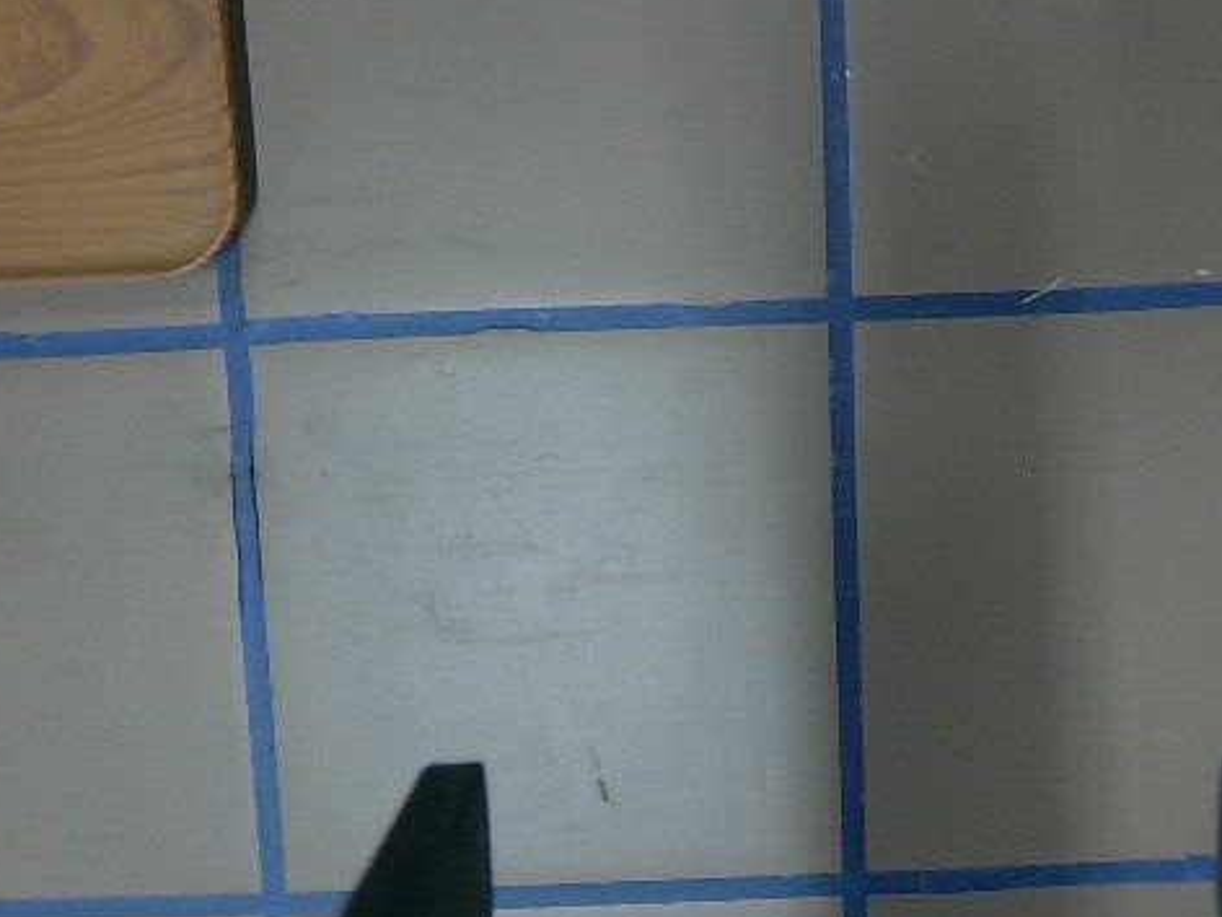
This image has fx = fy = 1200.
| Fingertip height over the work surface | 32.3cm. |
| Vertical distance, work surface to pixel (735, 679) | 0.0cm. |
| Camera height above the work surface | 47.7cm. |
